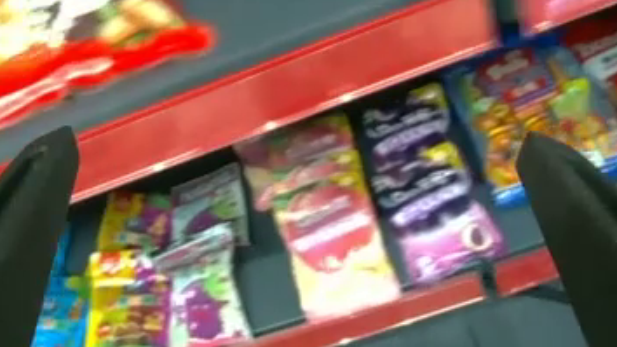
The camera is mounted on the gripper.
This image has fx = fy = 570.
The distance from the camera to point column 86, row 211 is 83.0 centimetres.
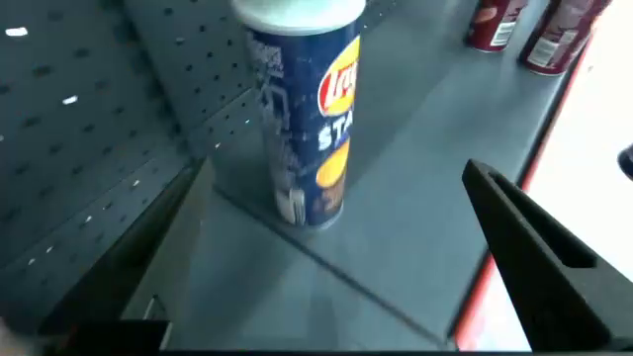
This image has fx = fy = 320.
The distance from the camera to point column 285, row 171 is 25.0 centimetres.
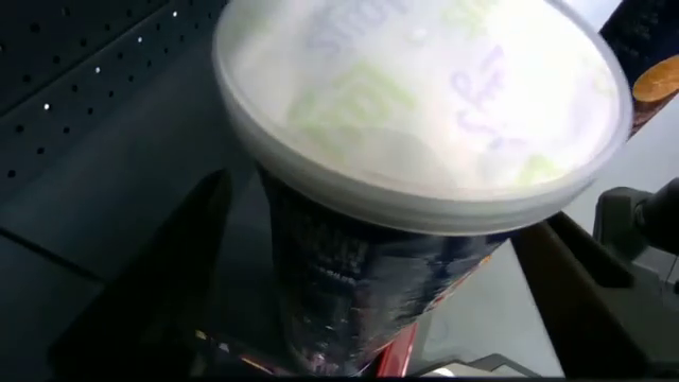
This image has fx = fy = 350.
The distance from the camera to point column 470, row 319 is 116.6 centimetres.
